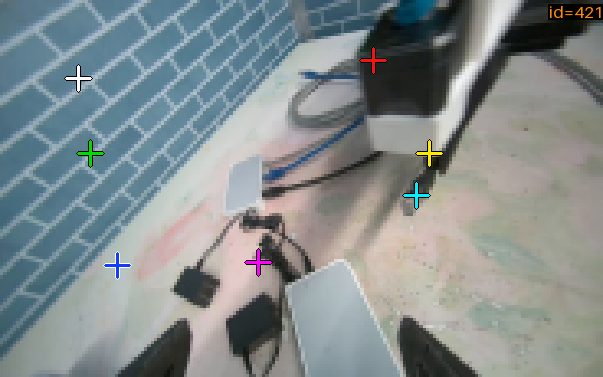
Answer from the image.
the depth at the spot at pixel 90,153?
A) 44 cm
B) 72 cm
A) 44 cm
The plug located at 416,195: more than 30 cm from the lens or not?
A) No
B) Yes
A) No
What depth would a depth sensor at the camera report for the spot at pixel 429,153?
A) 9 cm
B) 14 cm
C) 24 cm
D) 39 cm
A) 9 cm
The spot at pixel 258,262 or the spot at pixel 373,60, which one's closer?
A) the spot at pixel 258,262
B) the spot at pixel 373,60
B) the spot at pixel 373,60
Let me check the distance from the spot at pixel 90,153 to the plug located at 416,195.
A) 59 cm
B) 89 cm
A) 59 cm
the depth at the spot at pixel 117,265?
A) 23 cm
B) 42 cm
B) 42 cm
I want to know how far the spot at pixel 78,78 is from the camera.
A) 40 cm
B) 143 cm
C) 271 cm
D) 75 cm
A) 40 cm
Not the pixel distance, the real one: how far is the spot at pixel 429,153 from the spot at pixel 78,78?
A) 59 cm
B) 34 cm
A) 59 cm
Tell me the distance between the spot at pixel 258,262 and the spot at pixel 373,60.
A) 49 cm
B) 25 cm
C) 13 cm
B) 25 cm
